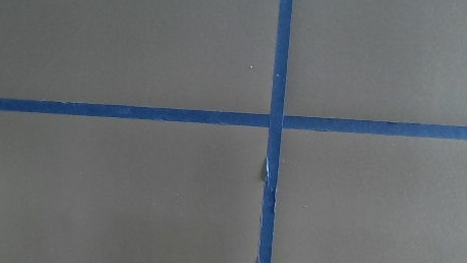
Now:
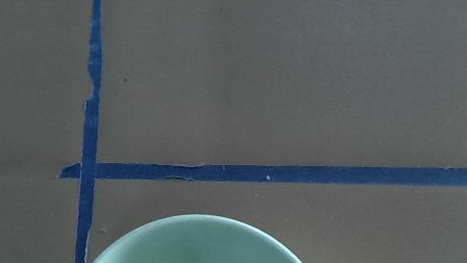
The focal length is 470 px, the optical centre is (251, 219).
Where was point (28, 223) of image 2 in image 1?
out of view
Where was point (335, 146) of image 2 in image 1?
out of view
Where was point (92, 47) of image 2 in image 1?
out of view
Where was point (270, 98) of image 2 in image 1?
out of view
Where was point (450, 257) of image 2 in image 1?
[39, 162]
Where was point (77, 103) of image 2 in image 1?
out of view
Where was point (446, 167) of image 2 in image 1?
[42, 100]
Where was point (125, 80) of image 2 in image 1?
out of view
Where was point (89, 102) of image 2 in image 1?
out of view
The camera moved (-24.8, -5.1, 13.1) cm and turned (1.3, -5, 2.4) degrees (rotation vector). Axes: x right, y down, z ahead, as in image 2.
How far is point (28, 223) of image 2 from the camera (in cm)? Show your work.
Match in image 1: out of view, so can't triangulate
Depth by eye ≈ 29.7 cm
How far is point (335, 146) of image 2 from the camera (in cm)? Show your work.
Match in image 1: out of view, so can't triangulate
Depth by eye ≈ 27.3 cm
